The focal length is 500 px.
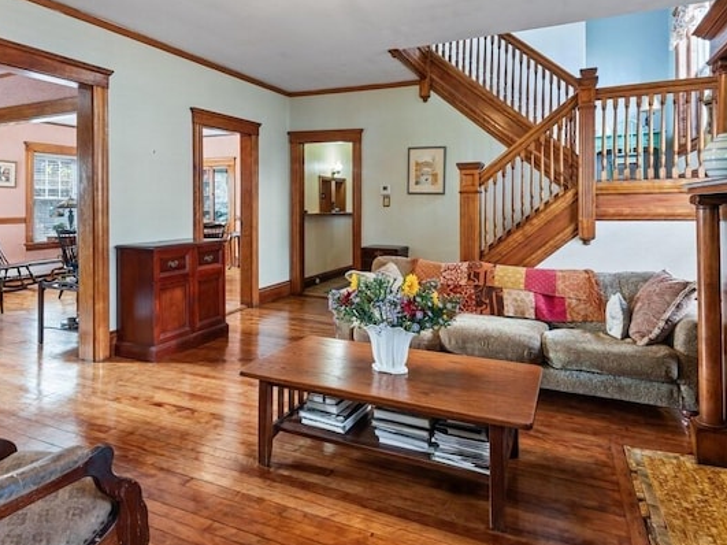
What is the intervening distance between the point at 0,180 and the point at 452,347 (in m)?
7.60

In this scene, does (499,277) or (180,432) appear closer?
(180,432)

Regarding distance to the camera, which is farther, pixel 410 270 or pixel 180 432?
pixel 410 270

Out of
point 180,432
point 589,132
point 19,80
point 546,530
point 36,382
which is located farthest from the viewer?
point 19,80

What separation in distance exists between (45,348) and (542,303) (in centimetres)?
423

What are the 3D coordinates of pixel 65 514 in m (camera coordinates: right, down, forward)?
(-0.77, 0.62, 1.29)

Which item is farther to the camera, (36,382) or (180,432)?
(36,382)

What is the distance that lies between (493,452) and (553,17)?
12.1 ft

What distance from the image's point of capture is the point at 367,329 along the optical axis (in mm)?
2314

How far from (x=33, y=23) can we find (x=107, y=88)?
65cm

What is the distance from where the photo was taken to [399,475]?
238 centimetres

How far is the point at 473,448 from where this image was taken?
213 cm

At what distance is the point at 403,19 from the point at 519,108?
7.34 ft

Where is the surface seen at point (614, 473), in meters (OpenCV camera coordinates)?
(1.19, 0.95, 2.42)

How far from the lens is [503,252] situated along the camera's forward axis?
463cm

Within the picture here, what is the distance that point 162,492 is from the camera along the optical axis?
2.22m

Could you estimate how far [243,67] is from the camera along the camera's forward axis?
5.50m

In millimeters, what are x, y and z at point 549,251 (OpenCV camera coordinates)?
(1667, -193, 4486)

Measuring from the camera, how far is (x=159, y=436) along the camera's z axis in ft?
9.02

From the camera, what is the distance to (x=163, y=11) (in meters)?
3.85

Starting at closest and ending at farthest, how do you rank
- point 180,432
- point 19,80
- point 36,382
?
point 180,432 → point 36,382 → point 19,80

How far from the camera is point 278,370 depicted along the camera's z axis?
7.75 feet

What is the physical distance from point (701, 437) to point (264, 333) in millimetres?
3683
